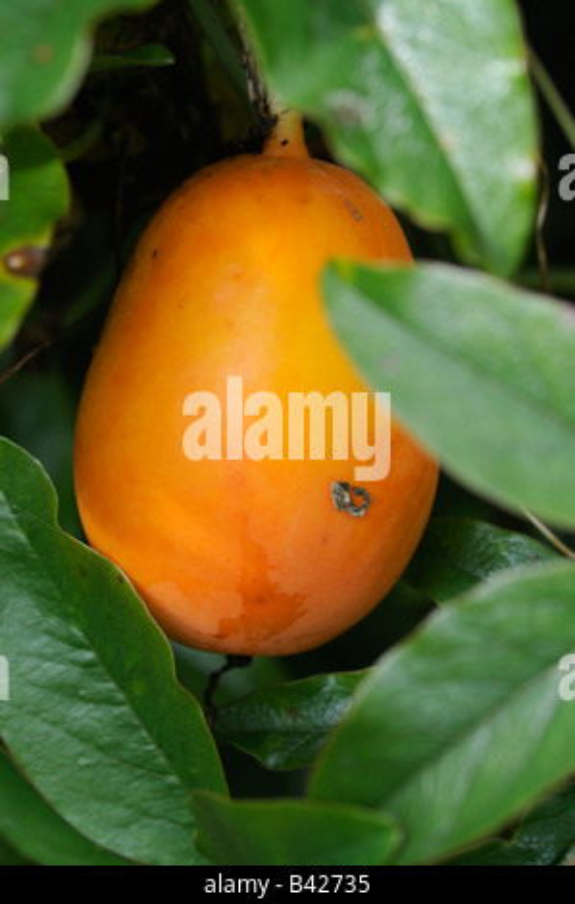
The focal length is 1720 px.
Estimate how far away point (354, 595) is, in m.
0.222
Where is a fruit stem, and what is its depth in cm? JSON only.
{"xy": [285, 133], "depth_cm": 22.1}
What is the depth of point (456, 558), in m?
0.238
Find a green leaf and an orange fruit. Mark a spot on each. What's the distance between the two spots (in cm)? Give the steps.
Green leaf: at (293, 831), depth ≈ 18.2 cm
Orange fruit: at (279, 347), depth ≈ 20.2 cm
Offset across the image ≈ 5.3 cm
Depth offset = 20.2 − 18.2 = 2.0 cm
Straight-line distance = √(offset across the image² + depth offset²) = √(5.3² + 2.0²) = 5.7 cm
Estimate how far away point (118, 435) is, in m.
0.211
